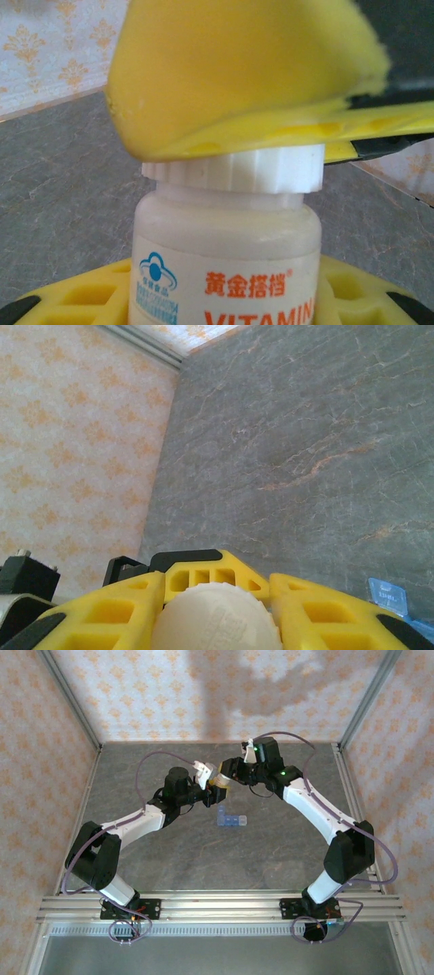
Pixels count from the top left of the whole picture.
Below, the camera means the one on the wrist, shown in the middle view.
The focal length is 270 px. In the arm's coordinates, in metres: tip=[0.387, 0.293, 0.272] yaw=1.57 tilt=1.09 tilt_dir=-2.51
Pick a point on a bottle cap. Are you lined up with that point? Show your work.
Bottle cap: pixel (217, 619)
Spot straight below the gripper: (418, 580)
Gap right in the image ≈ 0.012 m (measured in the arm's xy plane; from this camera angle, the point appears left of the landing spot)
Gap up in the image ≈ -0.009 m
Image right, in the arm's axes = (cos(yaw), sin(yaw)) = (cos(1.57), sin(1.57)) = (0.001, 1.000)
Image up, in the arm's axes = (-sin(yaw), cos(yaw)) = (-1.000, 0.001)
Move = gap right × image right + gap up × image up = 0.012 × (0.001, 1.000) + (-0.009) × (-1.000, 0.001) = (0.009, 0.012) m
New position = tip + move = (0.387, 0.293) + (0.009, 0.012) = (0.396, 0.305) m
Length of the move = √(0.009² + 0.012²) = 0.015 m
Lined up (within 0.02 m)? 0.015 < 0.02, so yes
